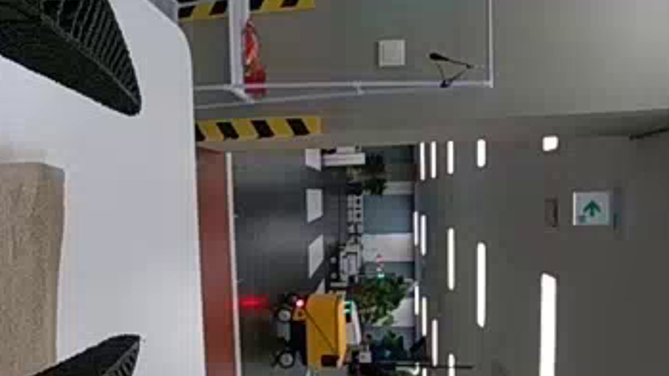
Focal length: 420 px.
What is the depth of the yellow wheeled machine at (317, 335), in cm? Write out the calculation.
Physical size ≈ 79.3 cm
Edge pixels: (317, 294), (317, 369)
Apparent size = 369 - 294 = 75 px
Distance from the camera = focal length * physical size / apparent size = 420 * 79.3 / 75 = 444.1 cm
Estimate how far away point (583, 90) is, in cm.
188.3
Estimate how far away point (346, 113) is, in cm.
206.4
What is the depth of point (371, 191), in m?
10.843
